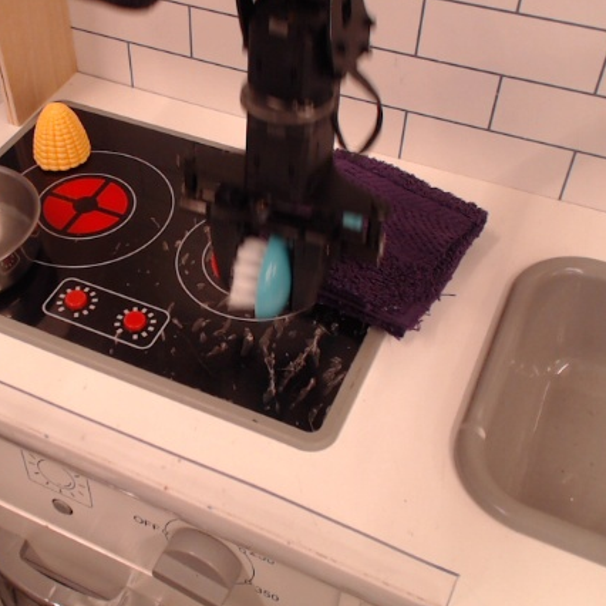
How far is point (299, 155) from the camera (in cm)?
36.9
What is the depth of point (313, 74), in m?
0.346
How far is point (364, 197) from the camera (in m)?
0.387
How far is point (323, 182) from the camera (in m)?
0.394
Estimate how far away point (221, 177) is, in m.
0.397
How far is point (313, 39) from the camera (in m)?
0.333
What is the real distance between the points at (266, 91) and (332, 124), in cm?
5.1
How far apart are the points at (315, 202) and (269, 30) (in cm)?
8.1
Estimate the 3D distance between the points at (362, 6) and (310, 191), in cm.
8.4
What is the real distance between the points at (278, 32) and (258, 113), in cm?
3.4
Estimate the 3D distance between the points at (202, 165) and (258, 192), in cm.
3.2
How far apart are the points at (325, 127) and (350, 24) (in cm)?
5.6
